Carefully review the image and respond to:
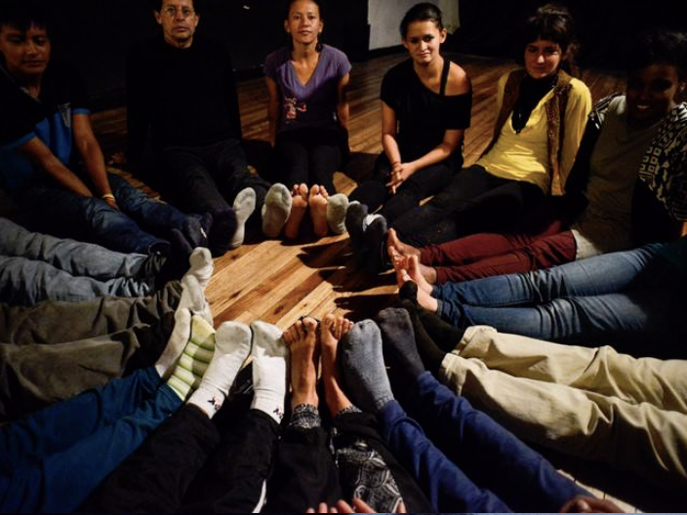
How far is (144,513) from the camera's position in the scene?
85 centimetres

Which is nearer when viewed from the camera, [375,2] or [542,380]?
[542,380]

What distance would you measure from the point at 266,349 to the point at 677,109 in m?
1.44

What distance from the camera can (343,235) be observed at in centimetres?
214

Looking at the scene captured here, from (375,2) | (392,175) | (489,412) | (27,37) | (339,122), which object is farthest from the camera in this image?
(375,2)

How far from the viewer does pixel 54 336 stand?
132cm

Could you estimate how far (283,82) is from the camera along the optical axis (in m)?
2.48

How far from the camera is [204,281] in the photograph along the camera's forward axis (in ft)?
5.24

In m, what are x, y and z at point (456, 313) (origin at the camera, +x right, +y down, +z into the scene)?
(0.35, 0.17, 1.44)

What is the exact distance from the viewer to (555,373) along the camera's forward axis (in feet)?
3.94

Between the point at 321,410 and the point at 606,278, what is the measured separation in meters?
0.98

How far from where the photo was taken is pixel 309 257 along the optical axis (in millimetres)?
1991

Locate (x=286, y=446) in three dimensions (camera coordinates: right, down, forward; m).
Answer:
(-0.13, 0.44, 1.09)

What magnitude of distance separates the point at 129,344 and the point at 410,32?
1.74m

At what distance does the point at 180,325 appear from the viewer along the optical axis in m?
1.30

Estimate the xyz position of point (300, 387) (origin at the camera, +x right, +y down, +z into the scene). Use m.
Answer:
(-0.12, 0.36, 1.29)

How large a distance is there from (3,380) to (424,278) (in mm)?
1247

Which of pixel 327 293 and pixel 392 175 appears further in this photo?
pixel 392 175

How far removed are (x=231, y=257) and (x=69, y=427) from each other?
3.22 feet

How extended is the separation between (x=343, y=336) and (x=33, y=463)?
2.63ft

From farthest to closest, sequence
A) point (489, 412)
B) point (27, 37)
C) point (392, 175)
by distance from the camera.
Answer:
point (392, 175) > point (27, 37) > point (489, 412)

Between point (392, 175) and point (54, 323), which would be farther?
point (392, 175)

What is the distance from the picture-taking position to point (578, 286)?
1.48m
